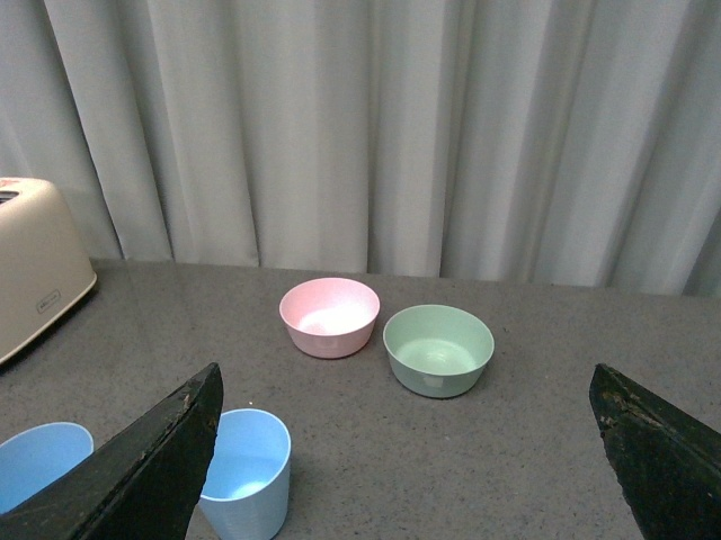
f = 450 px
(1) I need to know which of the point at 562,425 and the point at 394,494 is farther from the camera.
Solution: The point at 562,425
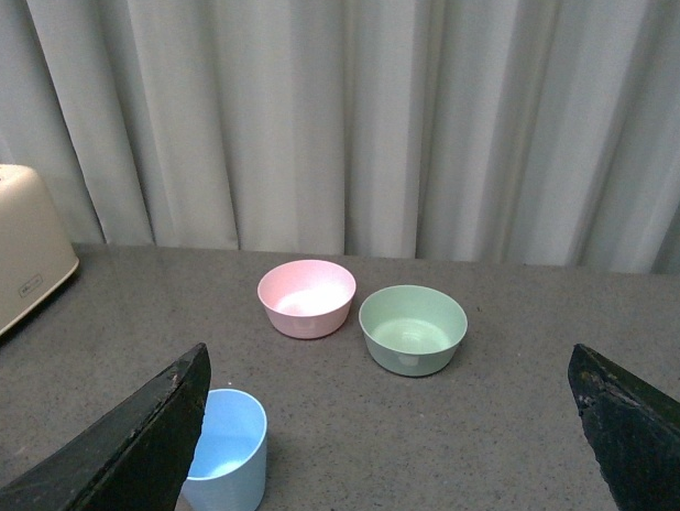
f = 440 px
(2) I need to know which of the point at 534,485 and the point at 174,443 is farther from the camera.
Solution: The point at 534,485
